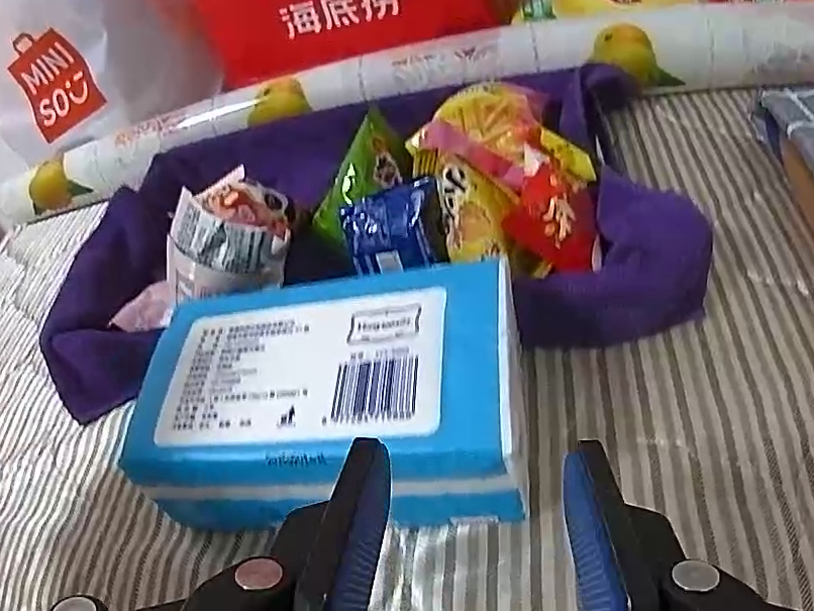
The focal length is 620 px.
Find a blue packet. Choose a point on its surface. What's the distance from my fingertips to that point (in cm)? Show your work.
Where the fingertips would meet: at (482, 471), depth ≈ 12.9 cm
Blue packet: at (394, 228), depth ≈ 29.7 cm
Forward = object depth - fingertip depth = 29.7 - 12.9 = 16.8 cm
Right of the fingertips ≈ -4.1 cm
Down from the fingertips ≈ -7.1 cm
Distance = √(forward² + right² + down²) = √(16.8² + (-4.1)² + (-7.1)²) = 18.7 cm
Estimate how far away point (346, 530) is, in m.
0.086
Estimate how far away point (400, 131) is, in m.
0.419
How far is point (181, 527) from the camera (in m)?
0.249
